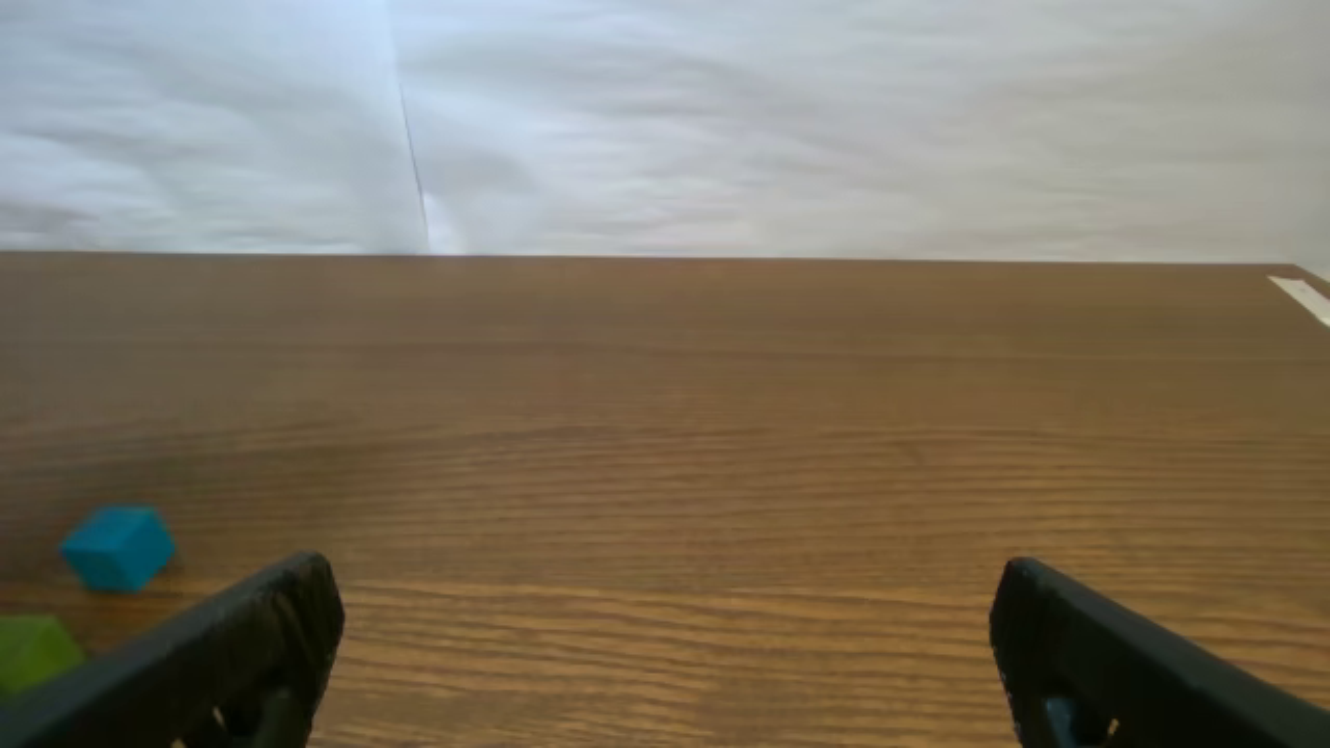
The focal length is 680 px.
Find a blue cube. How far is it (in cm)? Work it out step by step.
Pixel: (117, 549)
Opposite edges: (92, 516), (148, 580)
Size in pixels = sqrt((148 - 92)**2 + (580 - 516)**2) = 85 px
True size ~ 3.9 cm
Depth = focal length * true size / size in pixels = 680 * 3.9 / 85 = 31.2 cm
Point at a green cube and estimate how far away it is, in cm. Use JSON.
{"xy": [38, 651], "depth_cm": 25.8}
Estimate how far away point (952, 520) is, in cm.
35.2
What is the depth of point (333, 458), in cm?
39.2
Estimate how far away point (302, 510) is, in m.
0.356
